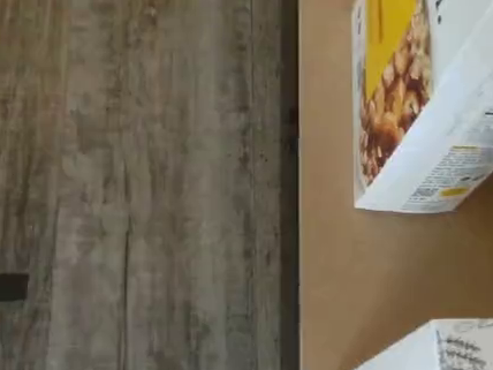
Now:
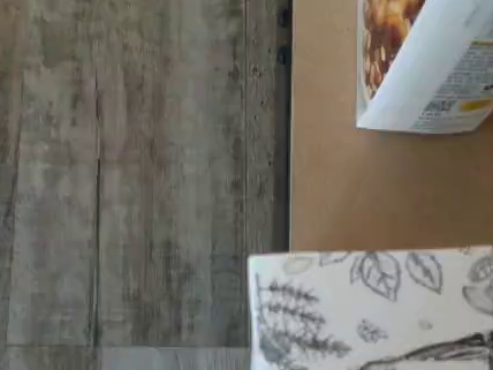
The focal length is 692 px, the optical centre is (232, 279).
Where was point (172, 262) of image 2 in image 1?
[191, 321]
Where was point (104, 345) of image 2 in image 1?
out of view
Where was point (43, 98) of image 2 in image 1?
[78, 179]
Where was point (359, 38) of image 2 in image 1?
[356, 137]
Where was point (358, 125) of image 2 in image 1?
[356, 205]
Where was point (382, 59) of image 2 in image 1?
[379, 155]
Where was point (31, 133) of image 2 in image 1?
[68, 209]
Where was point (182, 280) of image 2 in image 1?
[200, 338]
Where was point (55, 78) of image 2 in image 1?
[89, 162]
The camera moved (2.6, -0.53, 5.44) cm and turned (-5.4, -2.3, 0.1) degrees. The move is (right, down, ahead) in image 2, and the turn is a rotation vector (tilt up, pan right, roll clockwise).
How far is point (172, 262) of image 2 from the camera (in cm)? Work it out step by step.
Match in image 1: (191, 321)
Lens distortion: small
With the camera's turn undone = (191, 321) rotated by (5.4, 2.3, -0.1) degrees = (219, 256)
Parallax in x = 219 - 172 = 47 px
Pixels from centre = 219 - 232 = -13 px
Depth = (focal length · move right - pixels from centre · move ahead) / parallax = (692 · 2.6 - (-13) · 5.44) / 47 = (1799.2 - (-70.72)) / 47 = 1869.92 / 47 = 39.8 cm
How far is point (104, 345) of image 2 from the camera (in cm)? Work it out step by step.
Match in image 1: out of view, so can't triangulate
Depth ≈ 39.3 cm
